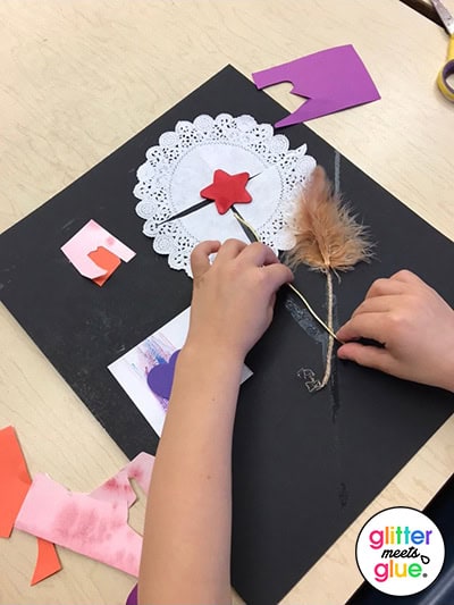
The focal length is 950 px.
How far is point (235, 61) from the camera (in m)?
0.87
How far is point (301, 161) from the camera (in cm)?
81.3
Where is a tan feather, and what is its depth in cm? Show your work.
Position in the image: (327, 229)
Opposite edges: (312, 173), (341, 270)
Size in the image = sqrt((341 - 312)**2 + (270 - 173)**2) = 101 px
Physical size ~ 8.4 cm
Depth = focal length * physical size / size in the image = 950 * 8.4 / 101 = 79.0 cm
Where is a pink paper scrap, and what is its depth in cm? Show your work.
Position in the image: (90, 515)
Opposite edges: (18, 515), (127, 517)
Size in the image = sqrt((127 - 18)**2 + (517 - 515)**2) = 109 px
Physical size ~ 8.1 cm
Depth = focal length * physical size / size in the image = 950 * 8.1 / 109 = 70.6 cm
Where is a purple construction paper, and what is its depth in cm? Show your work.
Position in the image: (322, 83)
Opposite edges: (257, 86), (371, 78)
Size in the image = sqrt((371 - 257)**2 + (86 - 78)**2) = 114 px
Physical size ~ 10.3 cm
Depth = focal length * physical size / size in the image = 950 * 10.3 / 114 = 85.8 cm
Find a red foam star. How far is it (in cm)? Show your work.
Position in the image: (227, 190)
Opposite edges: (202, 196), (245, 185)
Size in the image = sqrt((245 - 202)**2 + (196 - 185)**2) = 44 px
Physical size ~ 3.8 cm
Depth = focal length * physical size / size in the image = 950 * 3.8 / 44 = 82.0 cm
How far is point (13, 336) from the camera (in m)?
0.77
